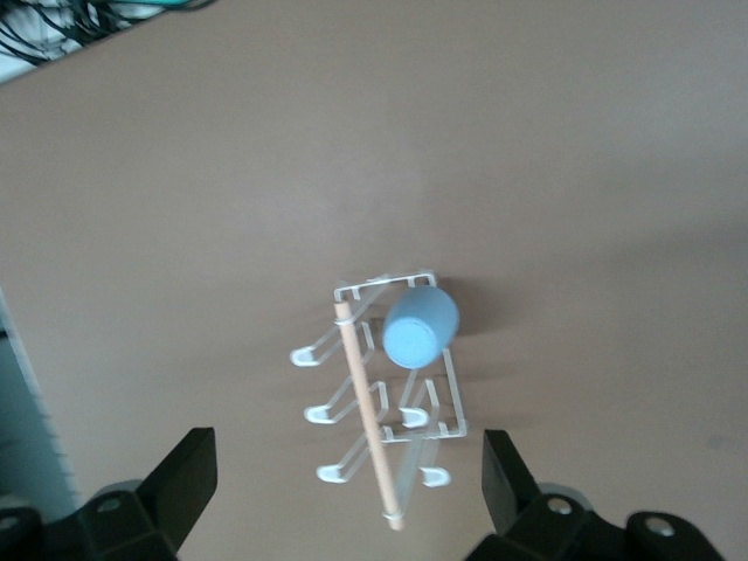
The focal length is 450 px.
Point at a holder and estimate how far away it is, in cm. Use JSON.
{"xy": [447, 433], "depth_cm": 62.3}
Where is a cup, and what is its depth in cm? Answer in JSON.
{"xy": [421, 326], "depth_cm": 43.4}
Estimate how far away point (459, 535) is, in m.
0.66
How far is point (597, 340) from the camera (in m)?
0.55
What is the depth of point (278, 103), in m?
0.59
